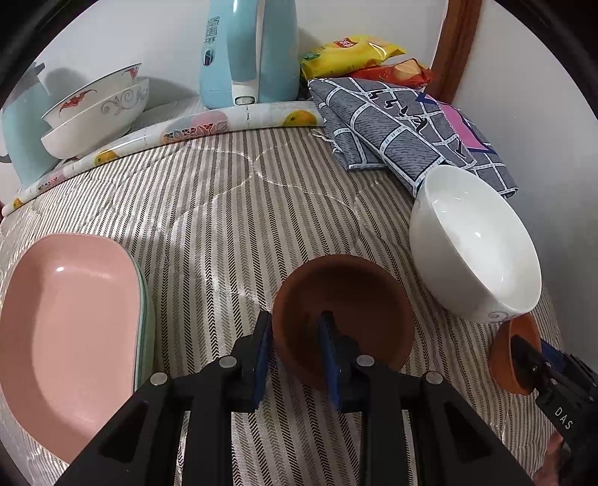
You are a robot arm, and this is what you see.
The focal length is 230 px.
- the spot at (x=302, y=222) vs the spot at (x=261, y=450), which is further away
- Ranking the spot at (x=302, y=222) and the spot at (x=261, y=450) by depth, the farther comes out as the spot at (x=302, y=222).
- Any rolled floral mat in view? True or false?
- true
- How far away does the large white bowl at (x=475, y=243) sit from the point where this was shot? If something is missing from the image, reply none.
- The range from the camera to the large white bowl at (x=475, y=243) is 15.0cm.
